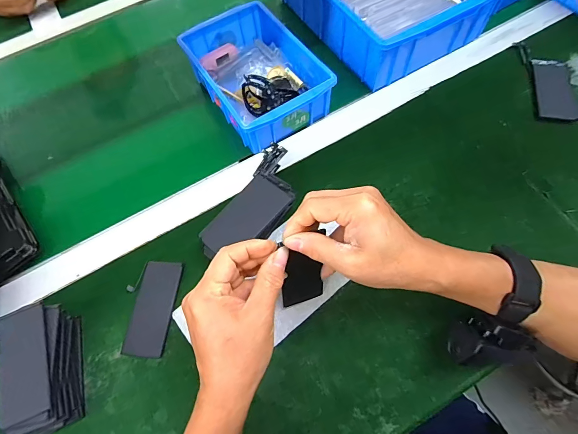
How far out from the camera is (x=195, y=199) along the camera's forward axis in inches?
16.53

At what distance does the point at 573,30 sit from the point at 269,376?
65.9 cm

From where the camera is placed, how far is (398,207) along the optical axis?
0.40 m

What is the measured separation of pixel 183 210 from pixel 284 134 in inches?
6.36

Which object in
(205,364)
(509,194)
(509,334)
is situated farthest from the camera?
(509,194)

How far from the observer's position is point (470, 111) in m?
0.45

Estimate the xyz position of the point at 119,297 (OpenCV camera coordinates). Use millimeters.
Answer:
(-185, 88, 366)

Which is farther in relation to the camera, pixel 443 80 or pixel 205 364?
pixel 443 80

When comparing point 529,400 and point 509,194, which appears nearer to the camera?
point 509,194

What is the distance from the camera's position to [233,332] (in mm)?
240

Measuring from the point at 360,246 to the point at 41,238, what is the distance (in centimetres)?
46.7

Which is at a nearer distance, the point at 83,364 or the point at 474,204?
the point at 83,364

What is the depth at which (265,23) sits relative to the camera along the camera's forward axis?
499mm

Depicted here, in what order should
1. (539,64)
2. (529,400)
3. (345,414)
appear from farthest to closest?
(529,400), (539,64), (345,414)

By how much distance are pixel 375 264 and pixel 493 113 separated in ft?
1.08

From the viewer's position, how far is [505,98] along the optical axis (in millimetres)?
449

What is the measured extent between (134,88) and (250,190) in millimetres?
296

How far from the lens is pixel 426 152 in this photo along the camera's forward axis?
432 millimetres

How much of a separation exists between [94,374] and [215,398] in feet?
0.59

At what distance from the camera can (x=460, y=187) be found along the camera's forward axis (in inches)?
15.77

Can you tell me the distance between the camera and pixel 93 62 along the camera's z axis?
1.737 ft

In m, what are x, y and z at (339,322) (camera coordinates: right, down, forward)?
(0.051, 0.107, 0.340)

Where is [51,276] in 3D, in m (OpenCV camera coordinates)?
(-0.275, 0.069, 0.389)
